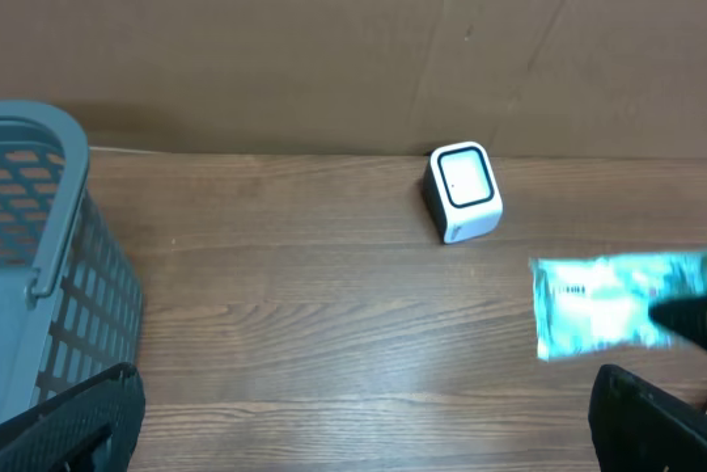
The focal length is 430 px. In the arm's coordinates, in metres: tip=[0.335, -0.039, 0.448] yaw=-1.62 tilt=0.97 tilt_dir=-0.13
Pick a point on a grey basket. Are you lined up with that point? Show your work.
Grey basket: at (41, 293)
Where the gripper would land if lowered vertically: (317, 455)
Error right in the picture: about -0.201 m
Error up in the picture: about 0.088 m
Picture right, in the arm's axes = (cos(yaw), sin(yaw)) = (cos(-1.62), sin(-1.62)) = (-0.049, -0.999)
Picture up, in the arm's axes = (-sin(yaw), cos(yaw)) = (0.999, -0.049)
Move = error right * picture right + error up * picture up = -0.201 * (-0.049, -0.999) + 0.088 * (0.999, -0.049) = (0.098, 0.196) m
New position = tip + move = (0.335, -0.039) + (0.098, 0.196) = (0.433, 0.157) m
Distance to move = sqrt(0.098^2 + 0.196^2) = 0.219 m
Lined up (within 0.02 m)? 0.219 >= 0.02, so no
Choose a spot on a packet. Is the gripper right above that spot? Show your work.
Packet: at (597, 294)
Where the gripper would land if lowered vertically: (317, 455)
Error right in the picture: about 0.209 m
Error up in the picture: about 0.106 m
Picture right, in the arm's axes = (cos(yaw), sin(yaw)) = (cos(-1.62), sin(-1.62)) = (-0.049, -0.999)
Picture up, in the arm's axes = (-sin(yaw), cos(yaw)) = (0.999, -0.049)
Move = error right * picture right + error up * picture up = 0.209 * (-0.049, -0.999) + 0.106 * (0.999, -0.049) = (0.096, -0.214) m
New position = tip + move = (0.335, -0.039) + (0.096, -0.214) = (0.431, -0.253) m
Distance to move = sqrt(0.096^2 + (-0.214)^2) = 0.235 m
Lined up (within 0.02 m)? 0.235 >= 0.02, so no
